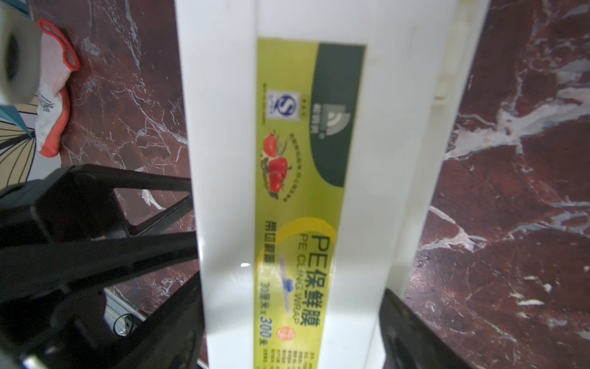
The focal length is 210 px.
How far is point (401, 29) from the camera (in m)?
0.06
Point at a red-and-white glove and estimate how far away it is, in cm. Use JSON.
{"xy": [54, 105], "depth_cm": 30.0}
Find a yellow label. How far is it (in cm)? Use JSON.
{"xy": [297, 191], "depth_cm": 7.3}
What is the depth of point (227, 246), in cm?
7.9
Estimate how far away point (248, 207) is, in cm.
7.5
